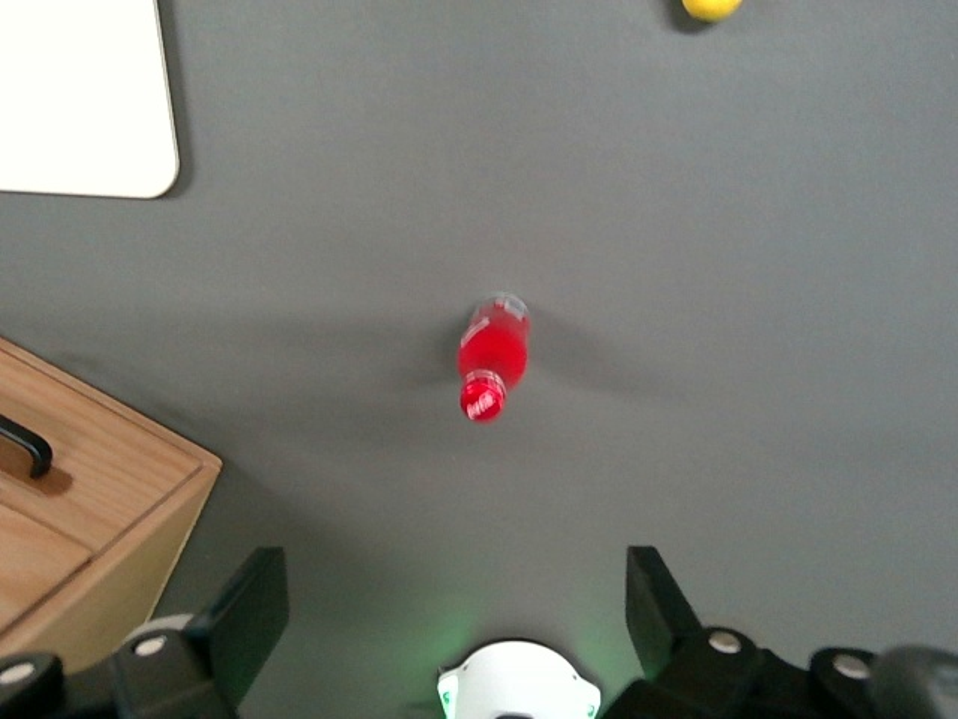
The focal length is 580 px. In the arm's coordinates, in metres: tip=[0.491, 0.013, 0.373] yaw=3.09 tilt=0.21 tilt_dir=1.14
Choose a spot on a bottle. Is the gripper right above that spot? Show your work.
Bottle: pixel (494, 345)
Where the gripper would land: (510, 282)
Offset right in the picture ≈ -0.005 m
Offset up in the picture ≈ -0.016 m
Picture right, in the arm's axes = (cos(yaw), sin(yaw)) = (cos(3.09), sin(3.09)) = (-0.999, 0.052)
Picture up, in the arm's axes = (-sin(yaw), cos(yaw)) = (-0.052, -0.999)
Move = offset right × picture right + offset up × picture up = -0.005 × (-0.999, 0.052) + (-0.016) × (-0.052, -0.999) = (0.006, 0.016) m
New position = tip + move = (0.491, 0.013) + (0.006, 0.016) = (0.497, 0.029) m
Length of the move = √(0.006² + 0.016²) = 0.017 m
Lined up (within 0.02 m)? 0.017 < 0.02, so yes
